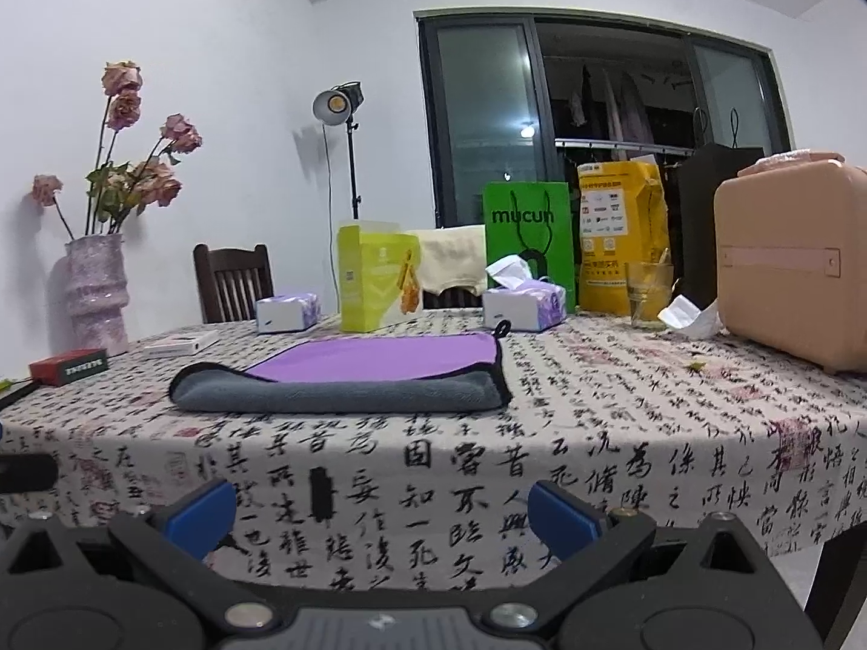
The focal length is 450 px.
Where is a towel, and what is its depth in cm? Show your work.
Location: (451, 252)
Edges: (446, 228), (451, 287)
Apparent size = sqrt((451 - 446)**2 + (287 - 228)**2) = 59 px
Physical size ~ 23.4 cm
Depth = focal length * physical size / apparent size = 450 * 23.4 / 59 = 178.5 cm
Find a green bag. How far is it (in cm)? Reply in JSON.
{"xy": [525, 217], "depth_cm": 82.2}
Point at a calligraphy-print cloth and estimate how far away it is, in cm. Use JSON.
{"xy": [677, 431], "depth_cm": 25.8}
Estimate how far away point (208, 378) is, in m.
0.397
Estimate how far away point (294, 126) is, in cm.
189.8
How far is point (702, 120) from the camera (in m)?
1.827
